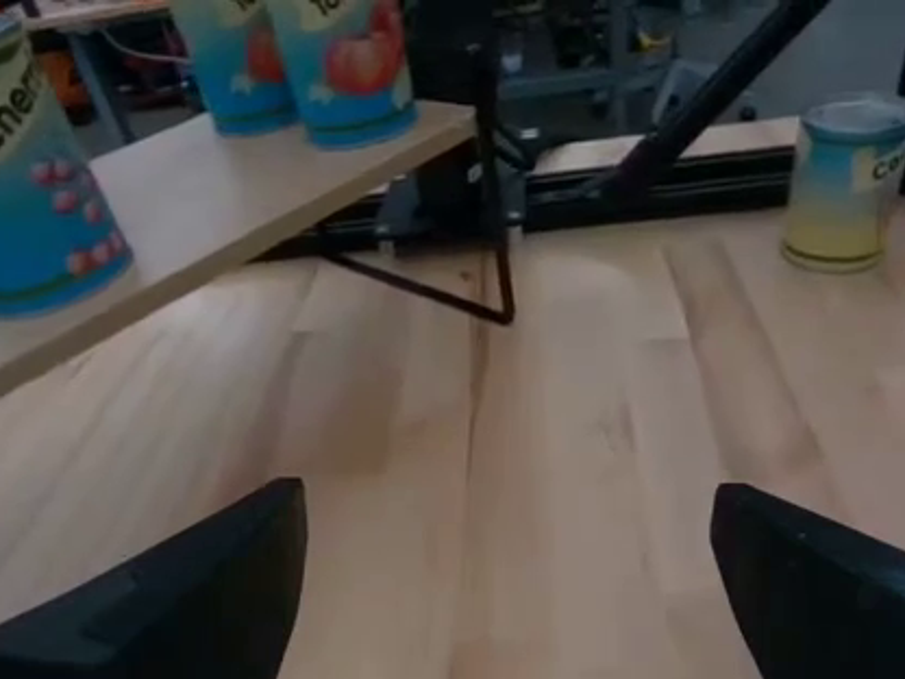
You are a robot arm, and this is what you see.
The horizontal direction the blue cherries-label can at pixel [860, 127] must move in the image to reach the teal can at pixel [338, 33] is left.
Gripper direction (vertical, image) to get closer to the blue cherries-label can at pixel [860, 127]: up.
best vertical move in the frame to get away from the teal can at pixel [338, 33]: down
